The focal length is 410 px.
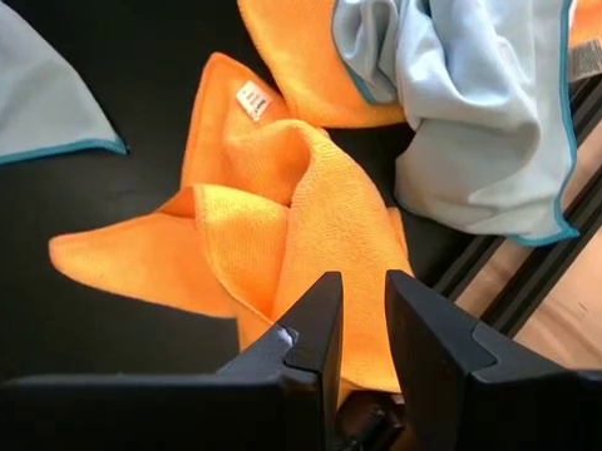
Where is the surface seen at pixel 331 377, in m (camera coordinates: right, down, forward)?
(0.005, 0.027, 0.072)

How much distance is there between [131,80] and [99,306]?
0.488 feet

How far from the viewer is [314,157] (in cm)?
23.0

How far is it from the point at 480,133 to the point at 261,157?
0.410ft

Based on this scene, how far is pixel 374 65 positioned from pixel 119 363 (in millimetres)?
256

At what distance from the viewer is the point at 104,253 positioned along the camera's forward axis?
10.58 inches

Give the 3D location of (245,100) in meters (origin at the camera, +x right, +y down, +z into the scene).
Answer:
(-0.036, -0.083, 0.274)

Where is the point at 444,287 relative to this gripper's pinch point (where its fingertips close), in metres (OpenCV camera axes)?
(0.083, 0.026, 0.177)

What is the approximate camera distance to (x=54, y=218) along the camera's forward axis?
0.274m

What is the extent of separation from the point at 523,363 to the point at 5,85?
306mm

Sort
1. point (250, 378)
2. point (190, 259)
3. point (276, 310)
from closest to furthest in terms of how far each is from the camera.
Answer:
point (250, 378)
point (276, 310)
point (190, 259)

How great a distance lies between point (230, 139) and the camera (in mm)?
260

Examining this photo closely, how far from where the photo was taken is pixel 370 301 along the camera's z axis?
0.809ft

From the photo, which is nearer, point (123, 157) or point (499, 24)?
point (499, 24)

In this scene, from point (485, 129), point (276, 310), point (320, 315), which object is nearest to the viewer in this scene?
point (320, 315)

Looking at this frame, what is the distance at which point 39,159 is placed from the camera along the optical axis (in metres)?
0.271

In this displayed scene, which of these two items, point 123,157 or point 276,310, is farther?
point 123,157

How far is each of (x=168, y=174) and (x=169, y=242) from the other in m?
0.045

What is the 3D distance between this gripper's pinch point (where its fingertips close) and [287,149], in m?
0.149

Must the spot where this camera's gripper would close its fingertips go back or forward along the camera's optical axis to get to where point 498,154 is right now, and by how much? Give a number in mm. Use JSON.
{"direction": "forward", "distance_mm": 110}

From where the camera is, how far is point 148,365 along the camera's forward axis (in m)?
0.283

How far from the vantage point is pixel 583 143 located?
0.307 metres

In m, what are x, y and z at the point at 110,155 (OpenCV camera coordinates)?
(-0.123, -0.045, 0.275)

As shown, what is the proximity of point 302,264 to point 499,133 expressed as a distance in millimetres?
129

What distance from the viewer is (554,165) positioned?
11.06 inches

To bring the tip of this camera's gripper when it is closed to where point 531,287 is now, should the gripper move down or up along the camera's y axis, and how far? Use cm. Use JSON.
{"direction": "down", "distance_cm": 2.8}

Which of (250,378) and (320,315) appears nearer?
(250,378)
